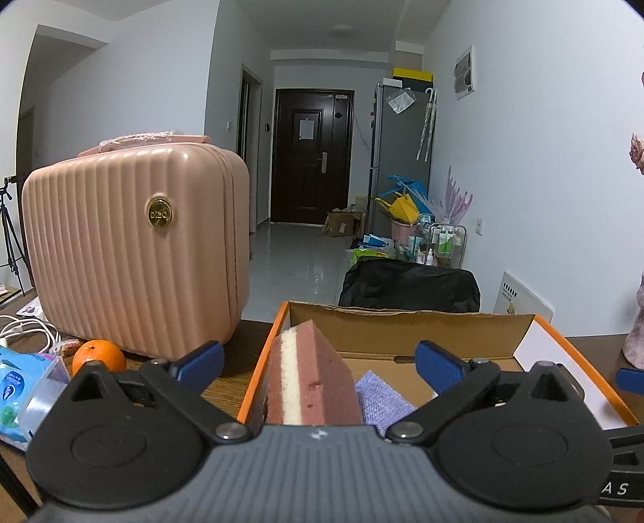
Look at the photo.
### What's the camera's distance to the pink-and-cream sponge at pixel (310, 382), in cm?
approx. 15.5 cm

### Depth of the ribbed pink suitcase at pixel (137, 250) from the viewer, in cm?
approx. 24.9 cm

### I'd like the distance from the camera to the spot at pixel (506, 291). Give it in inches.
approx. 46.8 in

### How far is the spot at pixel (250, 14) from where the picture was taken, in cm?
approx. 239.7 cm

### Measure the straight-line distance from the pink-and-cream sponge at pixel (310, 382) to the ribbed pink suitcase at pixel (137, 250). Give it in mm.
approx. 209 mm

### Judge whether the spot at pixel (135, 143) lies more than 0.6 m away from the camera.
nope

